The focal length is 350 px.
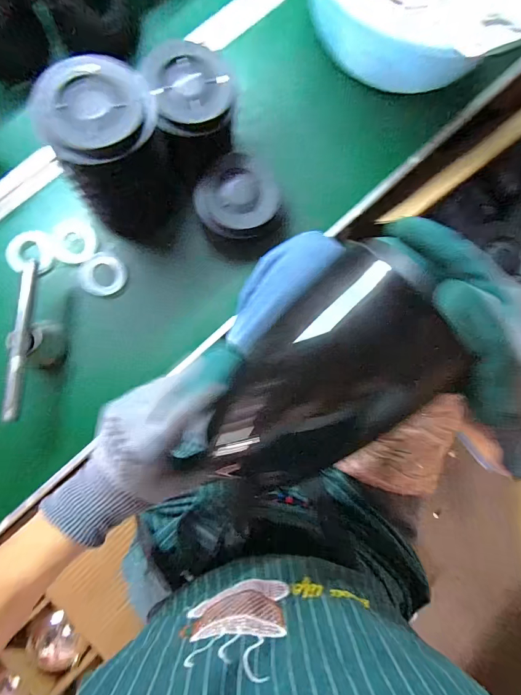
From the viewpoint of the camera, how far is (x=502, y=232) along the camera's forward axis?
22.21 inches

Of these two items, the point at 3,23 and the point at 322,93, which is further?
the point at 322,93

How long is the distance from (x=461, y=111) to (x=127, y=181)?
557mm

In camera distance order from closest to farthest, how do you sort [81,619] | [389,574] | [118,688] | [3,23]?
[118,688] → [389,574] → [3,23] → [81,619]

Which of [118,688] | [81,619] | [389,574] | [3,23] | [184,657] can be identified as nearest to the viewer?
[118,688]

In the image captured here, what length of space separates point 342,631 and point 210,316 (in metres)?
0.41

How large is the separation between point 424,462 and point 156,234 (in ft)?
1.53

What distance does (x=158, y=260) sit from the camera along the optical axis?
1.711ft

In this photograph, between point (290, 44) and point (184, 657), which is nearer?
point (184, 657)

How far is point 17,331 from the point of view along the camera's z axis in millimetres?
434

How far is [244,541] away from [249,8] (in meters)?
0.72

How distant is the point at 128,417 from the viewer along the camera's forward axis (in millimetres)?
266

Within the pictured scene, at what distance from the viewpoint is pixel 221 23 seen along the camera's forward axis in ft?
1.71

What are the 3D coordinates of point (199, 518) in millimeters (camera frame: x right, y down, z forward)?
(-66, 185, 379)

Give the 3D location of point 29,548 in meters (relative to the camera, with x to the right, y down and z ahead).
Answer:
(-0.179, 0.155, 0.269)

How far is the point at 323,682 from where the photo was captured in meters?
0.21

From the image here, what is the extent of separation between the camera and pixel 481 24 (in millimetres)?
452

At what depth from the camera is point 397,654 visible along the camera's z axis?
0.23m

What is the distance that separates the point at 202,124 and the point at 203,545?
0.49 m

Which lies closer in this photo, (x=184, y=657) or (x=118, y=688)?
(x=118, y=688)

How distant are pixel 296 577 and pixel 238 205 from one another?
1.465 feet

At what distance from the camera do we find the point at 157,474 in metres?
0.27

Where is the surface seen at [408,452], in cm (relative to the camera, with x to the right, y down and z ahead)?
(17.3, 12.3, 41.3)
